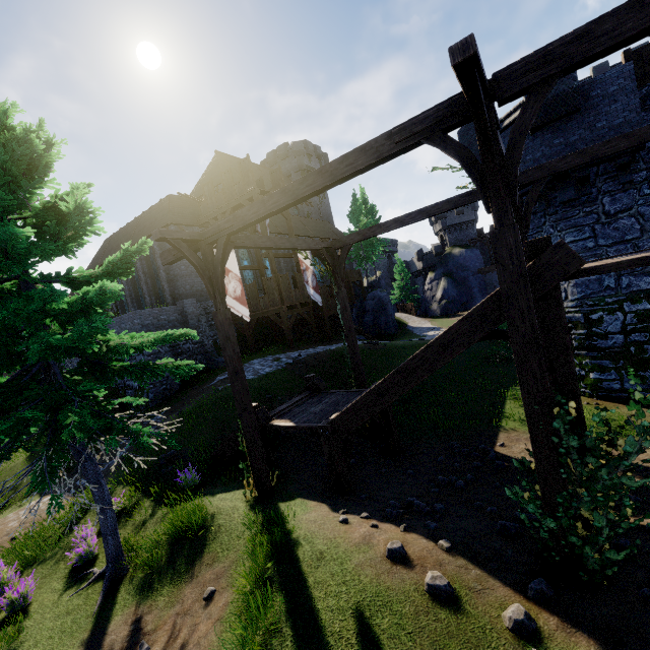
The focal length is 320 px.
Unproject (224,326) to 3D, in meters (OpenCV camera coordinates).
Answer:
(-2.37, 0.04, 7.71)

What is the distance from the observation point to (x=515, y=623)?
395 centimetres

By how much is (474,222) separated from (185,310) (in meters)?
50.6

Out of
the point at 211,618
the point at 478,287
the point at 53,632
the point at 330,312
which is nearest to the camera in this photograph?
the point at 211,618

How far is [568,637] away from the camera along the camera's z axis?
382 centimetres

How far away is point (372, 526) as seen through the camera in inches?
234

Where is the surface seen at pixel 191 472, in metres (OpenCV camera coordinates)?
(-3.95, 4.37, 9.60)

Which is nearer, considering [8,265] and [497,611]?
[497,611]

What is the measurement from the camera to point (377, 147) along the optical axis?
16.6 ft

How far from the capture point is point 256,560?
5.42 metres

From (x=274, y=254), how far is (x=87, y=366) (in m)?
17.2

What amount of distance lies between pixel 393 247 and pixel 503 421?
69548 millimetres

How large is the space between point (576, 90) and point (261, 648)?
1526 centimetres

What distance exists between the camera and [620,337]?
11.1 meters

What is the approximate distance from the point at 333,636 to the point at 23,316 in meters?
6.52

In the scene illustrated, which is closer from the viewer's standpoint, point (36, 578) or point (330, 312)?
point (36, 578)

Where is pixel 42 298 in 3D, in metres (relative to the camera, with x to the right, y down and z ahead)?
(-4.48, -0.43, 5.15)

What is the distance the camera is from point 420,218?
10.4 metres

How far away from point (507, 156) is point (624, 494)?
14.9 ft

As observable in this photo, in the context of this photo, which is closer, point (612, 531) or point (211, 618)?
point (612, 531)

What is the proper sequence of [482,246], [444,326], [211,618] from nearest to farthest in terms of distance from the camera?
[211,618] → [444,326] → [482,246]

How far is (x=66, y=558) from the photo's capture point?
27.2ft

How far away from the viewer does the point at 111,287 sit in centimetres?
540
